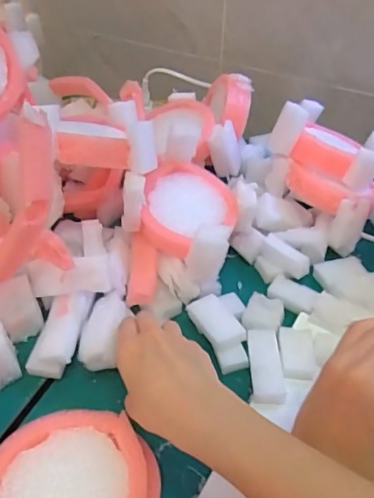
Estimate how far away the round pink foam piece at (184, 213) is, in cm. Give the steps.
Edge pixels: (142, 210), (237, 210)
True size ≈ 9.2 cm
Apparent size = 237 - 142 = 95 px
Focal length ≈ 500 px
Depth = focal length × true size / apparent size = 500 × 9.2 / 95 = 48.4 cm
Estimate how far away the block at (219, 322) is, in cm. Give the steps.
Edge pixels: (196, 300), (234, 344)
True size ≈ 5.0 cm
Apparent size = √((234 - 196)² + (344 - 300)²) = 58 px
Depth = focal length × true size / apparent size = 500 × 5.0 / 58 = 43.1 cm
